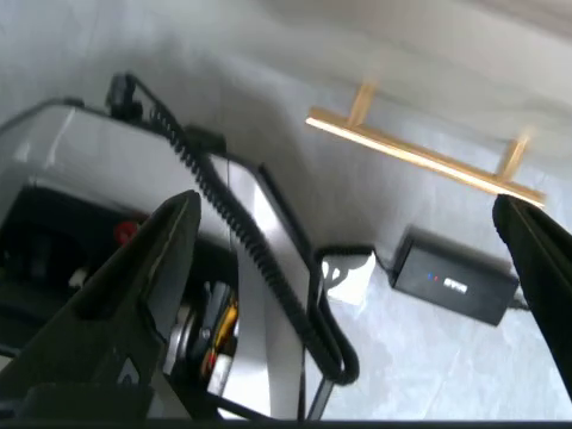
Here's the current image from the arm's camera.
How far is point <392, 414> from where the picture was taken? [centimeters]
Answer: roughly 77.7 cm
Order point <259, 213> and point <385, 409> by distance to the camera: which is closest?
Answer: point <259, 213>
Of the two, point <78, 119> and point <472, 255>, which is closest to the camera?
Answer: point <78, 119>
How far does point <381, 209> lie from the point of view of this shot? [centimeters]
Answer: roughly 68.5 cm
